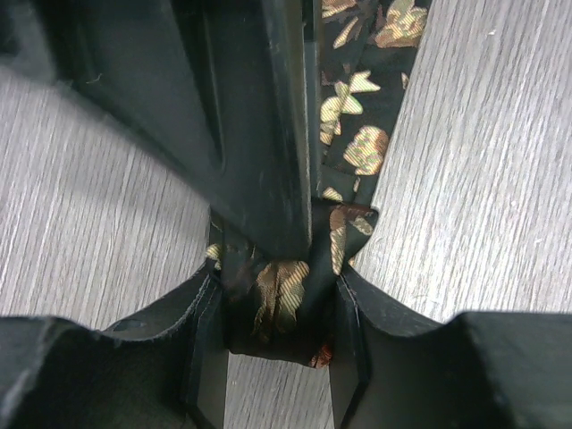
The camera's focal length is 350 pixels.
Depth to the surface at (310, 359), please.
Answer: The camera is separated from the surface at (310, 359) by 11.9 cm.
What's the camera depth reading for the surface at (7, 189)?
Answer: The estimated depth of the surface at (7, 189) from the camera is 17.7 cm.
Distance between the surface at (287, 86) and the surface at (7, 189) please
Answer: The distance of the surface at (287, 86) from the surface at (7, 189) is about 17.3 cm.
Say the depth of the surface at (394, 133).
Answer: In camera coordinates, the surface at (394, 133) has a depth of 15.6 cm.
